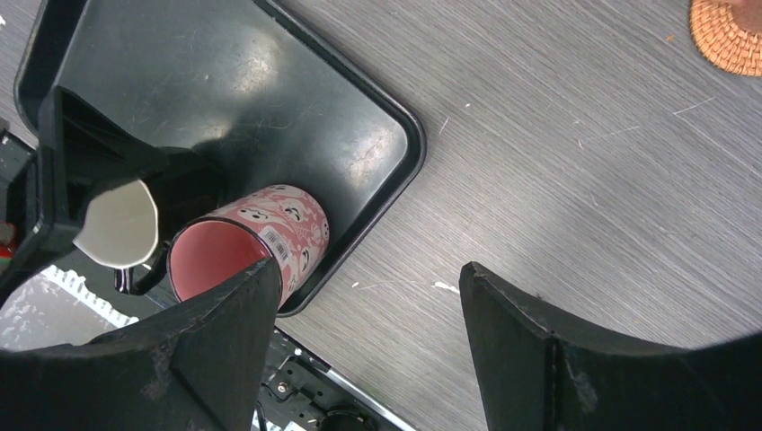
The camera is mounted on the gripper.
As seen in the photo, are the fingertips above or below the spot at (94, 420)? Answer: Above
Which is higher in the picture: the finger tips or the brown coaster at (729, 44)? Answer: The brown coaster at (729, 44)
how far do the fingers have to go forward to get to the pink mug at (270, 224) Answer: 9 cm
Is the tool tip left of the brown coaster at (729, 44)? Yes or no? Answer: Yes
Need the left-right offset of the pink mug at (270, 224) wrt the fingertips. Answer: 7 cm to the left
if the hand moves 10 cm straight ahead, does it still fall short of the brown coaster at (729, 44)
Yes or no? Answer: Yes
